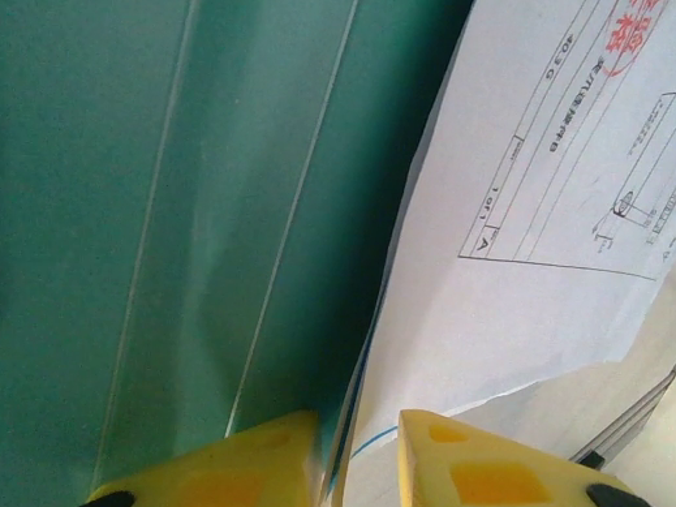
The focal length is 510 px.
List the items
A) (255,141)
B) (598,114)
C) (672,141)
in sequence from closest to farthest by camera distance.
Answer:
(255,141), (598,114), (672,141)

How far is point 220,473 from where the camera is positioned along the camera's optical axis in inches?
2.82

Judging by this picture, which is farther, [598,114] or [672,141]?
[672,141]

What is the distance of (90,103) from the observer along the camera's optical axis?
5.0 cm

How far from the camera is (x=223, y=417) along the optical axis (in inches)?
3.24

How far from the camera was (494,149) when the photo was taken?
0.096m

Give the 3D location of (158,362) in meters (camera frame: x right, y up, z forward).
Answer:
(-0.024, -0.015, 0.069)

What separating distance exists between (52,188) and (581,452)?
38.8cm

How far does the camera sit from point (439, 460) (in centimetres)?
7.1

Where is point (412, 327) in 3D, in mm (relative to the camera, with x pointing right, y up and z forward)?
(15, -15, 104)

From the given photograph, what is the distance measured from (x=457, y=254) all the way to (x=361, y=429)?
0.040 meters

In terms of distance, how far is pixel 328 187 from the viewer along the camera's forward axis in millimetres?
74

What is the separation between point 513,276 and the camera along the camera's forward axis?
0.130m

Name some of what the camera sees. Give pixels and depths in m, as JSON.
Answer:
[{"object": "folder", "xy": [129, 193], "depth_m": 0.056}]

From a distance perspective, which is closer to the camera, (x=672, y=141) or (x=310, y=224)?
(x=310, y=224)

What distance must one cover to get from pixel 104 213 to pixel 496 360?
0.412 ft

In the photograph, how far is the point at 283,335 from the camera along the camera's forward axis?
0.082 meters

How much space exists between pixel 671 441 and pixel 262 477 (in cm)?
63.6
